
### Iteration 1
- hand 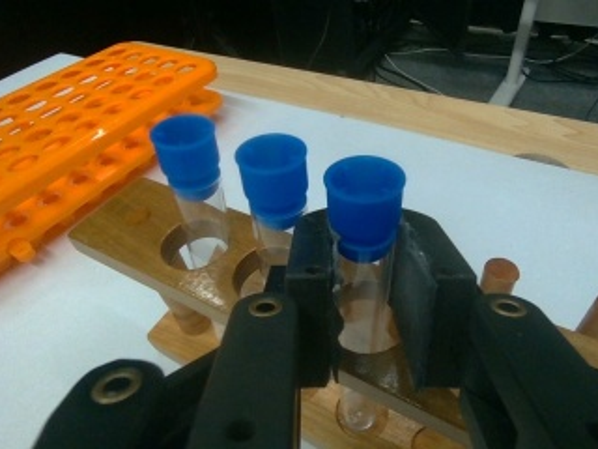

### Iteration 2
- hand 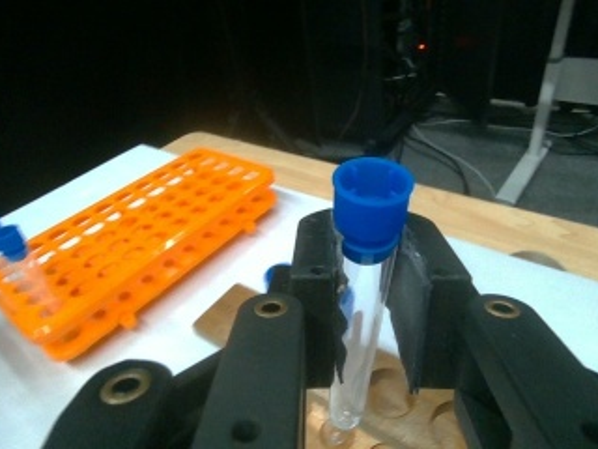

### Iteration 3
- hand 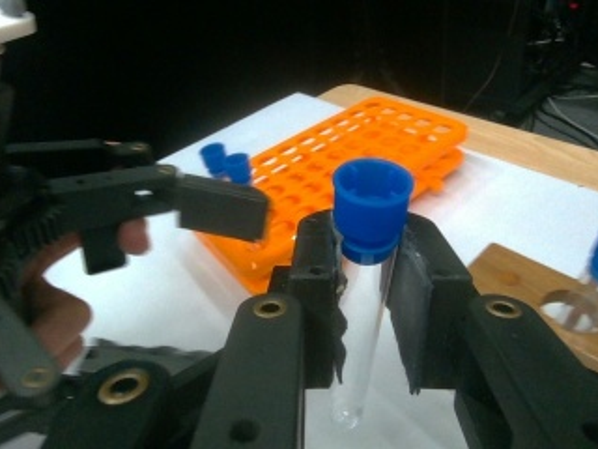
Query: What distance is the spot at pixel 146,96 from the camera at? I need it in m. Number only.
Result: 1.042
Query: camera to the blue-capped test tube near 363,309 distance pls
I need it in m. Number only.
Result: 0.092
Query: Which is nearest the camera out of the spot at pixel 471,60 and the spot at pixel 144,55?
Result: spot at pixel 144,55
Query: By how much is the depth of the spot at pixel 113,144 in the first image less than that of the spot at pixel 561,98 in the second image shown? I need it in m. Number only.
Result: 1.118
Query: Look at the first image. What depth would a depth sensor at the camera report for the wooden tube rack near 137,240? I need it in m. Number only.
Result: 0.135
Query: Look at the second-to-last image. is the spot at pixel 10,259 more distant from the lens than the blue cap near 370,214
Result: Yes
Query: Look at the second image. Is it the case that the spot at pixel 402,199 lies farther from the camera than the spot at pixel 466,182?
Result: No
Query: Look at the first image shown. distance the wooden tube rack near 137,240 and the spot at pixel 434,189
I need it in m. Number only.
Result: 0.187
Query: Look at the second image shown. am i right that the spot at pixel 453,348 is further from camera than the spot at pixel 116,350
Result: No
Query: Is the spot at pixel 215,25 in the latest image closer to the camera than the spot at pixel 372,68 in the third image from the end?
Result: Yes
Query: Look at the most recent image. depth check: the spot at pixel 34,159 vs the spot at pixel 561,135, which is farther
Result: spot at pixel 561,135
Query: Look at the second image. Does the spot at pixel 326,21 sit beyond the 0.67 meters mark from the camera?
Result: Yes
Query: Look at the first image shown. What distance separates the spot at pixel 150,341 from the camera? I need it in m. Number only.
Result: 0.192
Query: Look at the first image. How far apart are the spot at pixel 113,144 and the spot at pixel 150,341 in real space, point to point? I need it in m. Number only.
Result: 0.145
